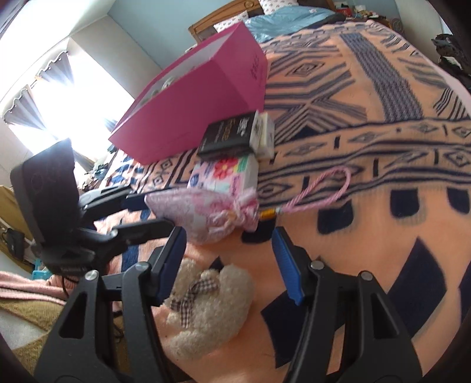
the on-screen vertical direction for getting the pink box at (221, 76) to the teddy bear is down
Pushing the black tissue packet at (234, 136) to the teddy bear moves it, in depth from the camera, closer
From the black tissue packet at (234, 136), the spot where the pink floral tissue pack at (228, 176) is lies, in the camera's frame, 1 cm left, 4 cm down and 0 cm forward.
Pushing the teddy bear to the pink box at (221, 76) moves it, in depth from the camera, farther
